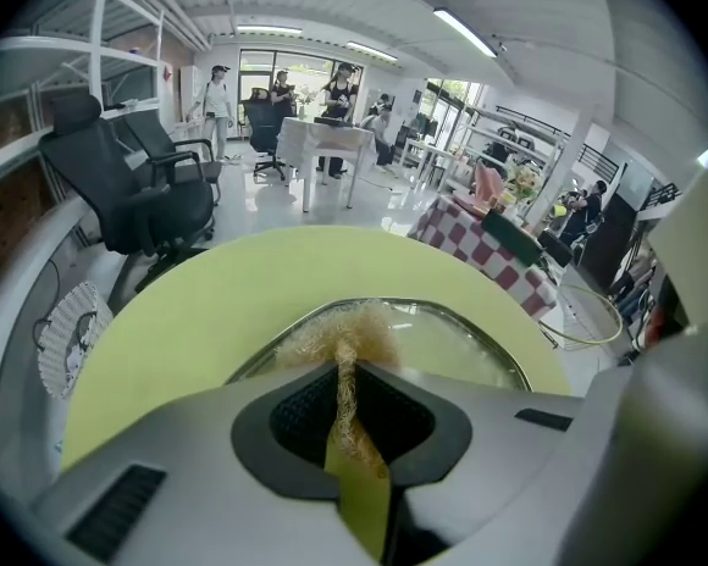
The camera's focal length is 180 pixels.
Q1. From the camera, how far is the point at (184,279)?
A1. Close to 6.1 inches.

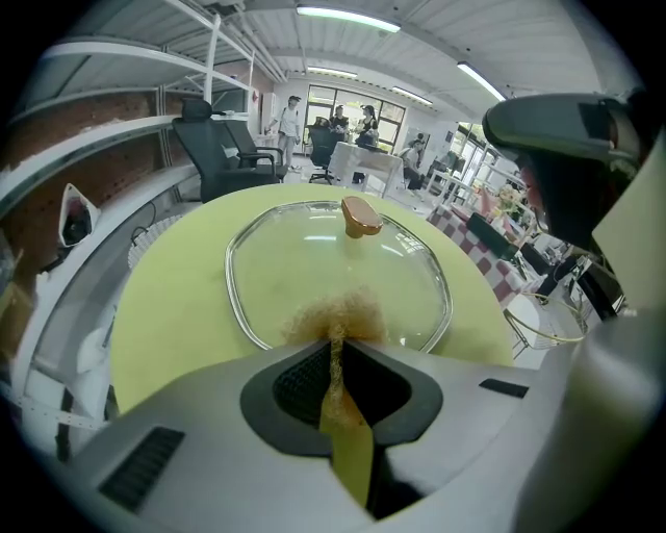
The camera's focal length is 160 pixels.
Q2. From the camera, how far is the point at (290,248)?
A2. Close to 8.4 inches.

